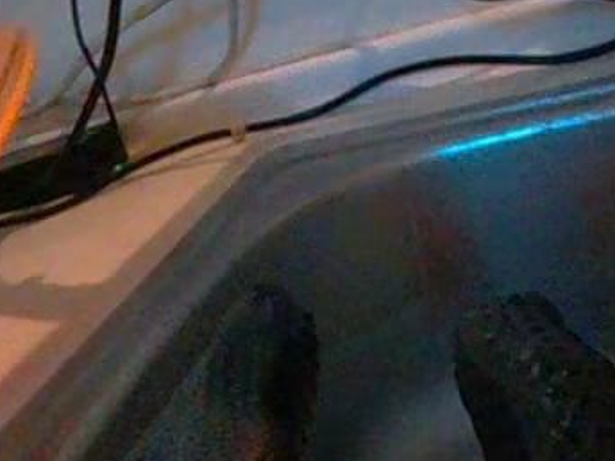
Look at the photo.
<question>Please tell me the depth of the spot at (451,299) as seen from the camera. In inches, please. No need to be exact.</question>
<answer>I'd estimate 15 in.</answer>
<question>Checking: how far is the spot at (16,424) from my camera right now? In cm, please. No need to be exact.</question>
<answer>Estimated at 25 cm.</answer>
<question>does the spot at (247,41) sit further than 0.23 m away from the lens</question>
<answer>yes</answer>
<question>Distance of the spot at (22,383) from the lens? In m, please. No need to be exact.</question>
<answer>Estimated at 0.28 m.</answer>
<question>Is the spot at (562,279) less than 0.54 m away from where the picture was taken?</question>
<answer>yes</answer>
